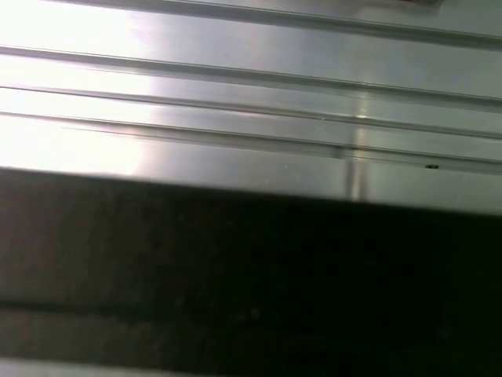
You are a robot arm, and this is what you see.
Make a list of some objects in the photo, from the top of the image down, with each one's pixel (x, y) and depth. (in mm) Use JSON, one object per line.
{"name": "silver metal panel", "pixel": [49, 26], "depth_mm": 191}
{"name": "silver metal panel", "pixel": [23, 102], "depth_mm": 194}

